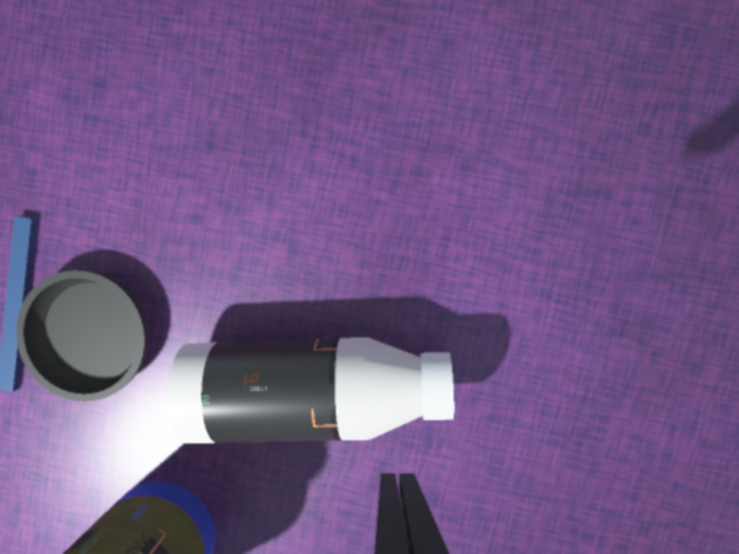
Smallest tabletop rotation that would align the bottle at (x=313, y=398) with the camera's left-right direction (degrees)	3 degrees
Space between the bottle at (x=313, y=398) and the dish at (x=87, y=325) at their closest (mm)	23 mm
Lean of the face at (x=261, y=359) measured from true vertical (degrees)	38 degrees
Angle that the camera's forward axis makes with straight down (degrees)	7 degrees
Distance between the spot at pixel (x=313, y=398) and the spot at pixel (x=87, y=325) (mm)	132 mm
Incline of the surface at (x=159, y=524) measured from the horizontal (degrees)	90 degrees
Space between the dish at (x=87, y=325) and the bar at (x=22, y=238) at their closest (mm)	7 mm
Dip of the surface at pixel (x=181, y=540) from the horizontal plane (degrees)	90 degrees
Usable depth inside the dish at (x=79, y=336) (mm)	12 mm
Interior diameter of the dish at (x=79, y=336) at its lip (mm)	58 mm
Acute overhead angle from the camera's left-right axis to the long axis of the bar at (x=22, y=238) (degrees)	80 degrees
